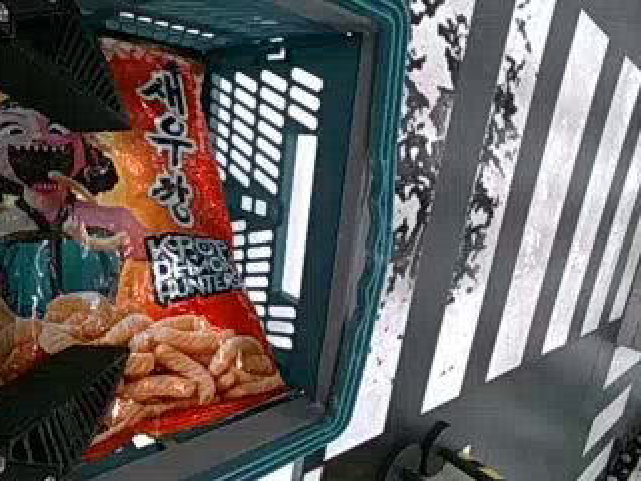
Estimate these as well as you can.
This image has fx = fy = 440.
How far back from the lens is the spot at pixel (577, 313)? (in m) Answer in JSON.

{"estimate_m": 4.0}

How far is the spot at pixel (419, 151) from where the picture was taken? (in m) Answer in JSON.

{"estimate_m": 1.8}

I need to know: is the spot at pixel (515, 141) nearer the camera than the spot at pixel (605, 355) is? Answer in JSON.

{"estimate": true}

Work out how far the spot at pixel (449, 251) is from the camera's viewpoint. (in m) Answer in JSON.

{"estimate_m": 2.1}

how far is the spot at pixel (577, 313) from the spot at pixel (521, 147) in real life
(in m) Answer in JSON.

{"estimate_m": 2.3}

